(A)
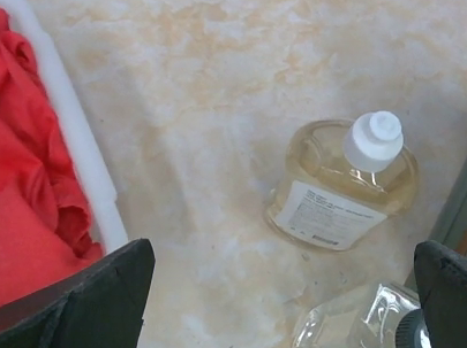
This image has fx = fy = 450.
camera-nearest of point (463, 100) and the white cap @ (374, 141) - The white cap @ (374, 141).
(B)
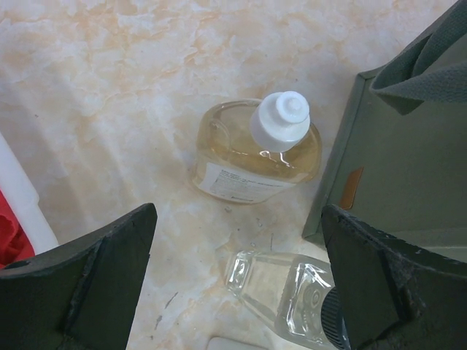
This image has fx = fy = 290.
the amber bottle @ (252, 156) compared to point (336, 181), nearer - The amber bottle @ (252, 156).
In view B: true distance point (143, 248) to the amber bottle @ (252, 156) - 8 cm.
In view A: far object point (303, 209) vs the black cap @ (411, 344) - Point (303, 209).
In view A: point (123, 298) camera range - 13 cm.
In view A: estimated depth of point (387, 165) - 25 cm.
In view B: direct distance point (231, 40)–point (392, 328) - 37 cm.
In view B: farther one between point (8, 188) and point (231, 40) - Point (231, 40).
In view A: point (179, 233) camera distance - 40 cm.
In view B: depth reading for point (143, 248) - 13 cm.
